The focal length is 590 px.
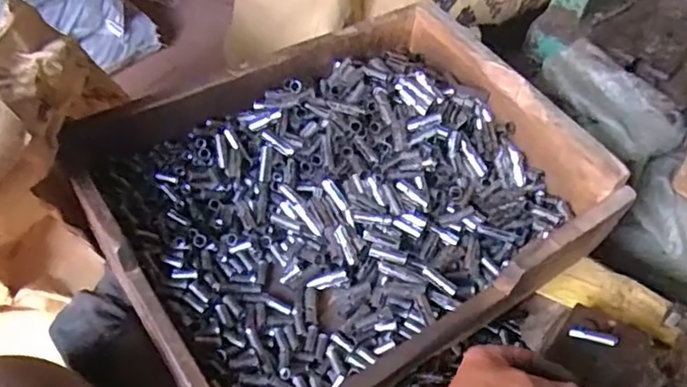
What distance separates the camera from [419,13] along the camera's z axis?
68.8cm

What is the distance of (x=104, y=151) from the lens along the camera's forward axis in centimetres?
58.0

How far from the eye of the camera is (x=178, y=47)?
1304 millimetres

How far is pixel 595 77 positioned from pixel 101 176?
22.38 inches

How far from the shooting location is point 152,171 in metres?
0.60

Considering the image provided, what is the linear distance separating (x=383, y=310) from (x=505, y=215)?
6.96 inches

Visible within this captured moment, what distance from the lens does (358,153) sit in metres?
0.62

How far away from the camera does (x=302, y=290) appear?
0.56 m

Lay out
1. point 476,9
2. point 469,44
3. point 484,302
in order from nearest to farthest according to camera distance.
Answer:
point 484,302, point 469,44, point 476,9

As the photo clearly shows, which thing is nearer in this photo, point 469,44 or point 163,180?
point 163,180

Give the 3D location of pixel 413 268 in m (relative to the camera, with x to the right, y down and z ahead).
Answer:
(0.068, 0.074, 0.575)

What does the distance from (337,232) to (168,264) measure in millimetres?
165

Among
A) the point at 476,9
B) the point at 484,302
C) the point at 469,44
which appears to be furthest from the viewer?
the point at 476,9

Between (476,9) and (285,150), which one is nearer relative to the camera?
(285,150)

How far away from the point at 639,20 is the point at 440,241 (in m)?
0.44

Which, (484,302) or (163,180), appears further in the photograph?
(163,180)

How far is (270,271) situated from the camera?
57.4 cm

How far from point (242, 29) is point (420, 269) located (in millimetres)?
554

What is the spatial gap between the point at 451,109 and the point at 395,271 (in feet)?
0.63

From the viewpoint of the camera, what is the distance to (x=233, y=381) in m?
0.48

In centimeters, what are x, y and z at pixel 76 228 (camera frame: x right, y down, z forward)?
(-26.5, 3.5, 58.0)

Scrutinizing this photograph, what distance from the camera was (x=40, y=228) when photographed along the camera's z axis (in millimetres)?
559

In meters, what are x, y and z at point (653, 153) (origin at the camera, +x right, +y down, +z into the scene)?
(0.343, -0.043, 0.658)
